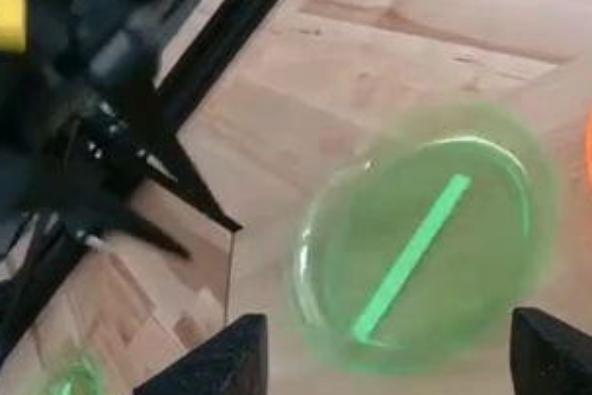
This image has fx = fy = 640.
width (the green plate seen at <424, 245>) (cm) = 16
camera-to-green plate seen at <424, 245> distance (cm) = 34
